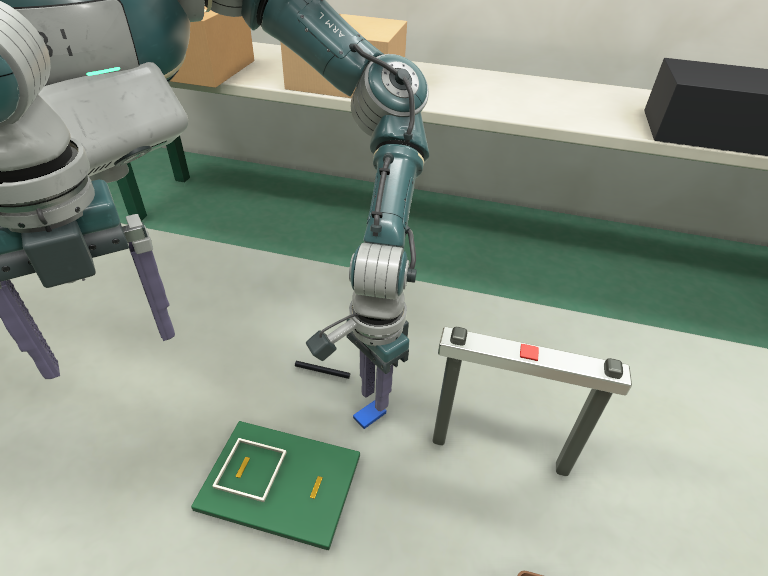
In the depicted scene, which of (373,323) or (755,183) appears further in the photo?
(755,183)

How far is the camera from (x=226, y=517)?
2.033ft

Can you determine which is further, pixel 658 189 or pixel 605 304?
pixel 658 189

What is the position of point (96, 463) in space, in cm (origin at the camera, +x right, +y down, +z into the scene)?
(-38.3, 23.4, 67.8)

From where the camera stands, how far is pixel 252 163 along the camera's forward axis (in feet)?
9.74

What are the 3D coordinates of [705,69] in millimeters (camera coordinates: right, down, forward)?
(1020, -693, 1615)

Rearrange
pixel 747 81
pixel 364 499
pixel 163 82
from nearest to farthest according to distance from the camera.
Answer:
pixel 163 82, pixel 364 499, pixel 747 81

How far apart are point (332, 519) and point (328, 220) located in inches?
80.31

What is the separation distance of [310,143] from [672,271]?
1929 millimetres

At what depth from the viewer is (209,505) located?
629 mm

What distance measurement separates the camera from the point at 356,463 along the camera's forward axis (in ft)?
2.23

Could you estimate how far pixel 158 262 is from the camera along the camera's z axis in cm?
99.9

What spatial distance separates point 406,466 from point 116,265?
68.7 cm

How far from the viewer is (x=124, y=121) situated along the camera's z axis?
1.635ft

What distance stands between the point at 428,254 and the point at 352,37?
5.885ft

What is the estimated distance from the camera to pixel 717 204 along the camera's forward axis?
2.45m

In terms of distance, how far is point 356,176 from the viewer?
112.59 inches

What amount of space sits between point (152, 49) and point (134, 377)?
1.605 feet

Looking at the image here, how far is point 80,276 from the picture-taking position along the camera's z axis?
13.42 inches

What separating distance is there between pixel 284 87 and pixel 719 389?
5.390 ft

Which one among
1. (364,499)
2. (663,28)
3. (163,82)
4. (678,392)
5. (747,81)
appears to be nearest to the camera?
(163,82)

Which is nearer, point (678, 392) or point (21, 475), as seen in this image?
point (21, 475)

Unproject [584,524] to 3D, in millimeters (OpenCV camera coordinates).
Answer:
(252, 297, 640)
